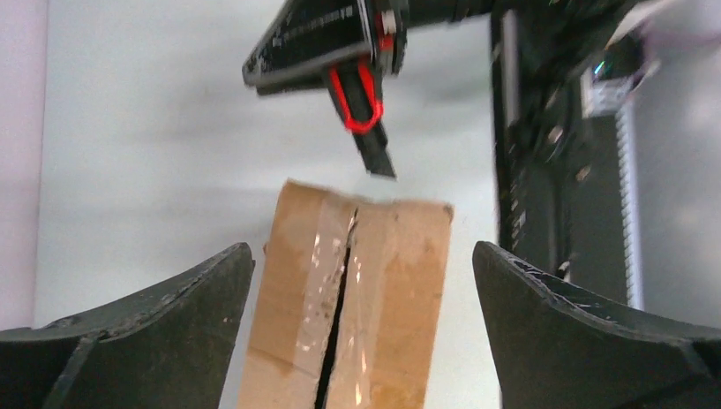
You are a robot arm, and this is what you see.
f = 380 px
Prompt: Roughly how far is the spot at pixel x=710, y=250 from the spot at pixel x=222, y=117 in the actual scene?
[a] 996 mm
[b] 621 mm
Response: [b] 621 mm

Prompt: Roughly how far is the spot at pixel x=322, y=333 from the spot at pixel x=304, y=374 in the actual scene?
[a] 20 mm
[b] 52 mm
[c] 84 mm
[d] 32 mm
Response: [d] 32 mm

Prompt: Roughly how far is the spot at pixel x=699, y=261 from the spot at pixel x=466, y=364 in the actual scene?
[a] 132 mm
[b] 276 mm
[c] 577 mm
[d] 63 mm
Response: [b] 276 mm

Prompt: Find the depth of the spot at pixel x=304, y=374.
[a] 475 mm
[b] 267 mm
Response: [b] 267 mm

Prompt: How far does the spot at pixel x=322, y=333 lie from the point of view of this shot?
[a] 139 mm
[b] 266 mm
Response: [b] 266 mm

Prompt: What's the z-distance of the spot at pixel x=222, y=117 from the camera?
[a] 551 mm
[b] 99 mm
[c] 311 mm
[d] 175 mm
Response: [a] 551 mm

Prompt: Estimate depth: the spot at pixel x=699, y=261.
[a] 398 mm
[b] 196 mm
Response: [a] 398 mm

Prompt: Camera distance of the spot at pixel x=374, y=389?
[a] 970 mm
[b] 263 mm
[c] 1863 mm
[d] 505 mm
Response: [b] 263 mm

